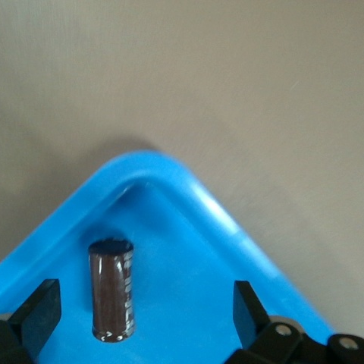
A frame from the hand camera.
Operator: How much left-right adjustment before the fingers are lined up with the dark brown electrolytic capacitor seen at (x=110, y=288) in millimetres? Format: JSON Count right as positive.
Robot: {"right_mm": -24}
Operator: How far should the fingers shift up or down, in the wrist frame, to be in line with the tray seen at (x=34, y=261) in millimetres? Format: JSON Use signs: + is down.
Robot: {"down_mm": -18}
Operator: Side offset from my fingertips to the tray seen at (x=34, y=261) in millimetres? Format: JSON Count right as positive.
Robot: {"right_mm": -65}
Operator: Tell me the distance between the camera and the dark brown electrolytic capacitor seen at (x=110, y=288). Give it in millimetres. Format: JSON
Robot: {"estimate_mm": 188}
Operator: Along the approach direction, how far must the gripper still advance to reach the tray seen at (x=34, y=261) in millimetres? Format: JSON
Robot: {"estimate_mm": 6}
